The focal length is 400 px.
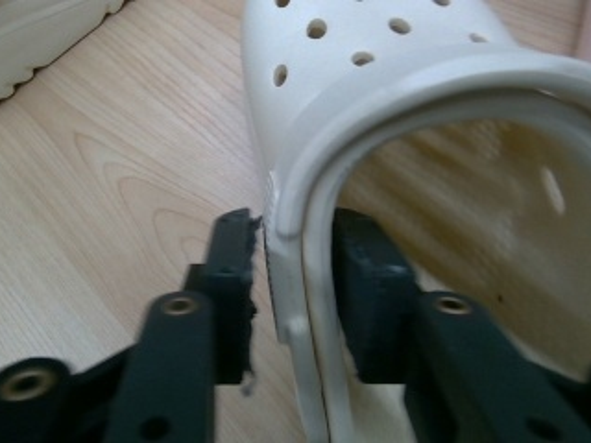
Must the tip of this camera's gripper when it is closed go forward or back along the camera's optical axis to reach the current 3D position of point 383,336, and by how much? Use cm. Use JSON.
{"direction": "back", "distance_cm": 3.6}

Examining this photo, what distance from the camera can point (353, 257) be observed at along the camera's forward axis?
0.082 m

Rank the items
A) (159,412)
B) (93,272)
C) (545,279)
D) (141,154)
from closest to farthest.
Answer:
(159,412) → (545,279) → (93,272) → (141,154)

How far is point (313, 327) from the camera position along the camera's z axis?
9.1 centimetres

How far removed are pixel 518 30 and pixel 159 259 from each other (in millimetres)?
202

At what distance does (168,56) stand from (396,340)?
8.39 inches

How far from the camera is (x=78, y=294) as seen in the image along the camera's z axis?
0.182 m

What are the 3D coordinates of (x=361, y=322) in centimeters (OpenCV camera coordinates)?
(1.3, 2.0, 7.9)

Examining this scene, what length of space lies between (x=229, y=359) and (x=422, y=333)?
0.117 feet

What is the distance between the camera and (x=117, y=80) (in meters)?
0.227

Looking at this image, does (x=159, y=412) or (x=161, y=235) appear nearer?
(x=159, y=412)

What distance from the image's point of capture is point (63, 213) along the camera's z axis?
0.654ft

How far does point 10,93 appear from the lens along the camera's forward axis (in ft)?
0.763

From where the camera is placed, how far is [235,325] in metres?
0.076

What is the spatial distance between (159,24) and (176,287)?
16.5cm

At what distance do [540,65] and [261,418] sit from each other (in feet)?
0.466

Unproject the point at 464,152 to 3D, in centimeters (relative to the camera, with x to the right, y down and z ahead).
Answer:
(7.0, -2.9, 17.5)

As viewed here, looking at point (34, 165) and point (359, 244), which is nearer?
point (359, 244)

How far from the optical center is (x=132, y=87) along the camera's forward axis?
224mm

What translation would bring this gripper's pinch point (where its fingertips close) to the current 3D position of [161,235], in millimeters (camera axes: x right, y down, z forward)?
(-63, 0, 74)

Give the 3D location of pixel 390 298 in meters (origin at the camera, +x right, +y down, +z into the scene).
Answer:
(0.017, 0.014, 0.074)

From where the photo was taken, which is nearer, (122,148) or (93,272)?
(93,272)

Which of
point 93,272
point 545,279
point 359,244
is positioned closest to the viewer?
point 359,244

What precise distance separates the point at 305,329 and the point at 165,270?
0.357 feet

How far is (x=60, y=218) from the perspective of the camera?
19.9 centimetres

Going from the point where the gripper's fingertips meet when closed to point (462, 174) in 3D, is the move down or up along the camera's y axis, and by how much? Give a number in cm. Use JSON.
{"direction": "up", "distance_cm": 2.6}

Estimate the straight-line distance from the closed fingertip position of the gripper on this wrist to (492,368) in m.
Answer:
0.063
